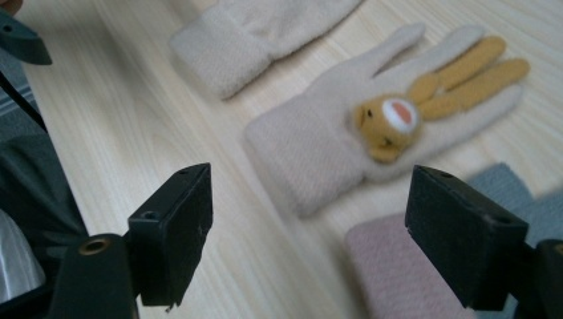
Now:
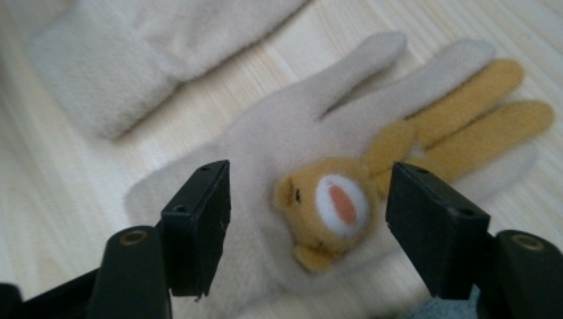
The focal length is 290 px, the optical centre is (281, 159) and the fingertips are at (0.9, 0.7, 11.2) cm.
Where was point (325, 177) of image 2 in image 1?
[387, 100]
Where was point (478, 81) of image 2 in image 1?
[476, 49]
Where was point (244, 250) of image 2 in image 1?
[335, 152]
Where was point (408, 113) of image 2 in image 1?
[432, 70]
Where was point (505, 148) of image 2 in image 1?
[500, 86]
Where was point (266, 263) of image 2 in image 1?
[351, 159]
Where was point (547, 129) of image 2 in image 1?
[527, 74]
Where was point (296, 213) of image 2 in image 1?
[369, 125]
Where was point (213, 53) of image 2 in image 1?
[295, 41]
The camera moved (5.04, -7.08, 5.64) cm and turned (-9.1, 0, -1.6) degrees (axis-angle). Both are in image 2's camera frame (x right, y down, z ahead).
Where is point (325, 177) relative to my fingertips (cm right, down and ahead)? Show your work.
Match in image 1: (387, 100)
Lens distortion: small
Without the rotation = (387, 100) rotated by (9.1, 0, 1.6) degrees = (394, 53)
Shift in y = 53 - 177 = -124 px
Pixels from centre = 53 - 159 = -106 px
Depth = (focal length * move down - pixels from centre * move ahead) / shift = (290 * (-7.08) - (-106) * 5.64) / (-124) = (-2053.2 - (-597.84)) / (-124) = -1455.36 / (-124) = 11.7 cm
Right of the camera = (x - centre x) * depth / focal length = (325 - 281) * 11.7 / 290 = 1.8 cm
Down from the camera = (y - centre y) * depth / focal length = (177 - 159) * 11.7 / 290 = 0.7 cm
From the fingertips = (right, down, depth) - fingertips = (1.8, 0.7, 11.7) - (0.9, 0.7, 11.2) = (0.9, 0.0, 0.5) cm
Between the fingers? yes
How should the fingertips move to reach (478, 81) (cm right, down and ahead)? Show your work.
Match in image 1: (476, 49)
Lens distortion: small
Without the rotation = (476, 49) rotated by (9.1, 0, 1.6) degrees = (495, -1)
Shift in y = -1 - 81 = -82 px
Pixels from centre = -1 - 159 = -160 px
Depth = (focal length * move down - pixels from centre * move ahead) / shift = (290 * (-7.08) - (-160) * 5.64) / (-82) = (-2053.2 - (-902.4)) / (-82) = -1150.8 / (-82) = 14.0 cm
Right of the camera: about 9.7 cm
Down from the camera: about -3.8 cm
From the fingertips = (right, down, depth) - fingertips = (9.7, -3.8, 14.0) - (0.9, 0.7, 11.2) = (8.8, -4.5, 2.8) cm
Between the fingers? no
